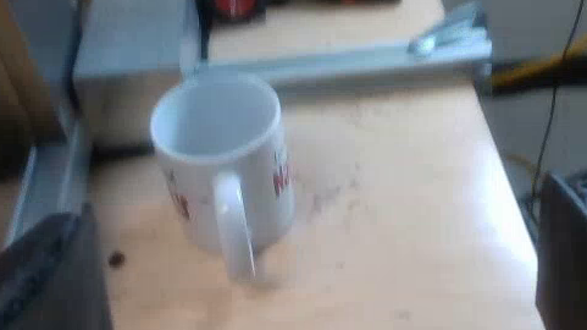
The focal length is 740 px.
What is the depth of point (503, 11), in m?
1.427
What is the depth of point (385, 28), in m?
0.675
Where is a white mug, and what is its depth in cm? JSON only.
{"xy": [216, 127], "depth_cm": 51.0}
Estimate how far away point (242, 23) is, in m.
0.702
